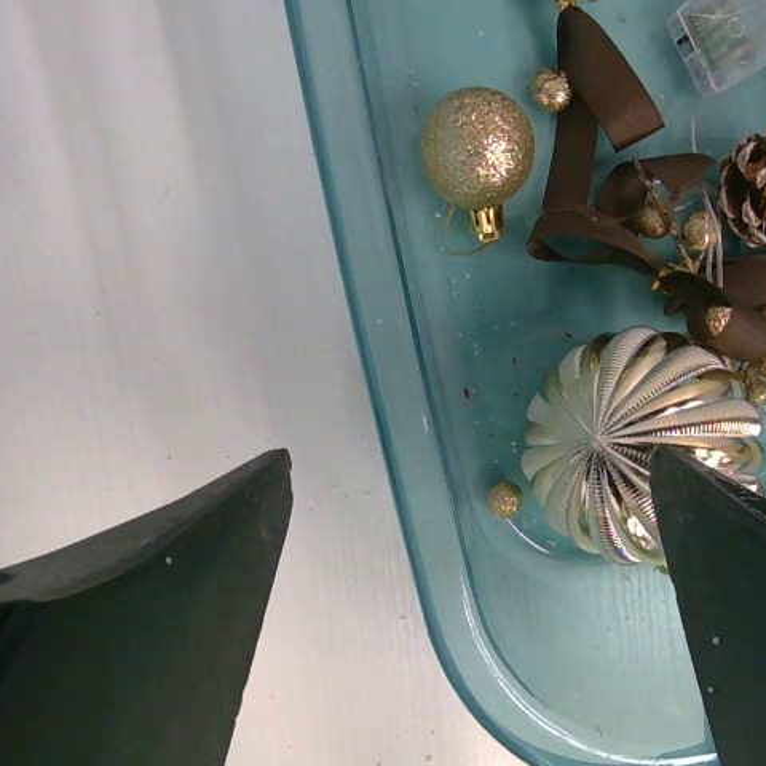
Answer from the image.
Toward the small gold bead seen at [506, 495], does the glittery gold ball seen at [477, 144] need to move up or down in the image?
(A) down
(B) up
A

Is the glittery gold ball seen at [477, 144] narrow enough to go between the gripper's fingers at their full opening of 7 centimeters?
(A) Yes
(B) No
A

Which way, right or left, should the small gold bead seen at [506, 495] be shifted to be centred horizontally in the image?
(A) left
(B) right
A

